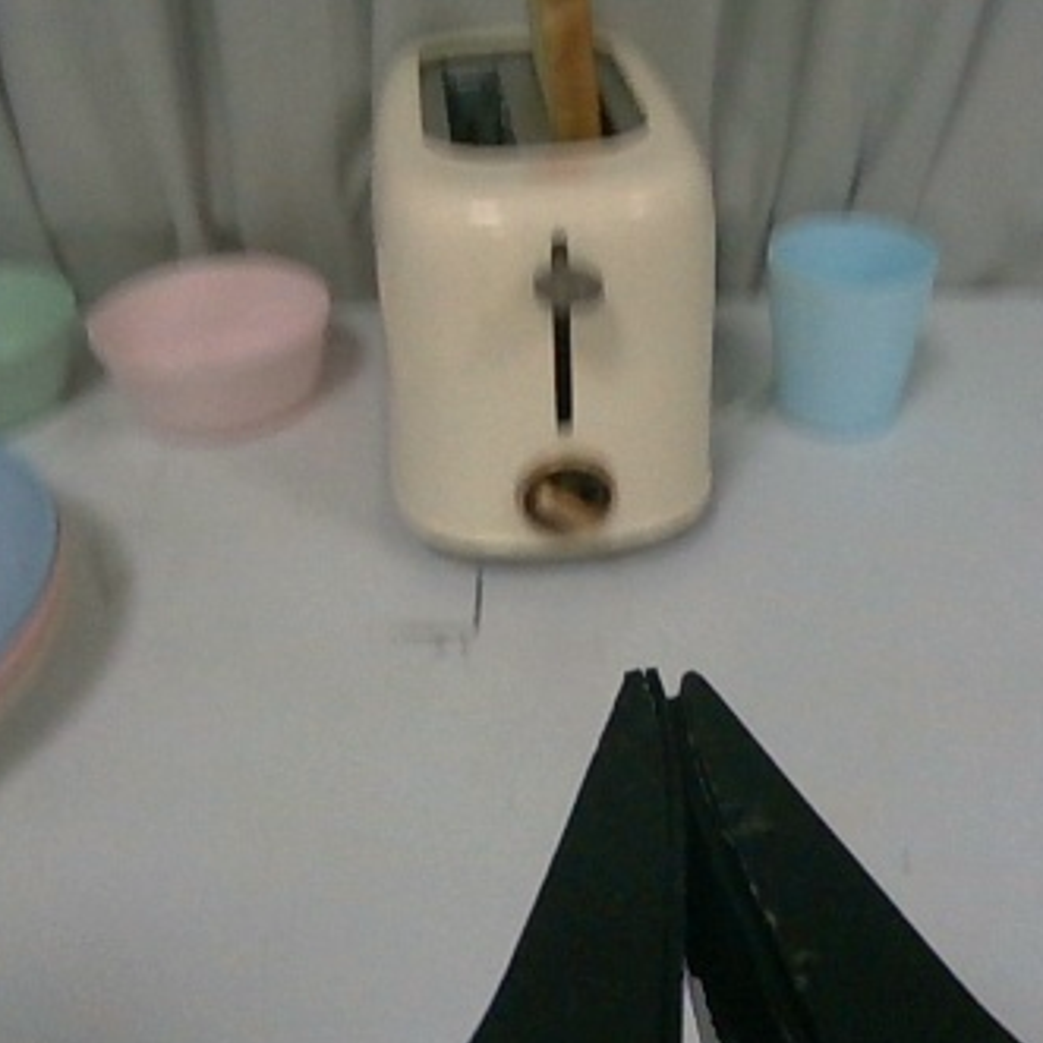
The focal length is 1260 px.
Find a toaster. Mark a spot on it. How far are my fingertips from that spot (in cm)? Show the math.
Where the fingertips would meet: pixel (611, 697), depth ≈ 10.0 cm
Toaster: pixel (543, 266), depth ≈ 43.6 cm
Ahead = object depth − fingertip depth = 43.6 − 10.0 = 33.6 cm
Right of the fingertips ≈ 0.3 cm
Down from the fingertips ≈ -7.4 cm
Total distance = √(ahead² + right² + down²) = √(33.6² + 0.3² + (-7.4)²) = 34.4 cm
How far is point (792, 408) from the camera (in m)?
0.596
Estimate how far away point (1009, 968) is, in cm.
35.5
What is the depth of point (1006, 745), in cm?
42.6
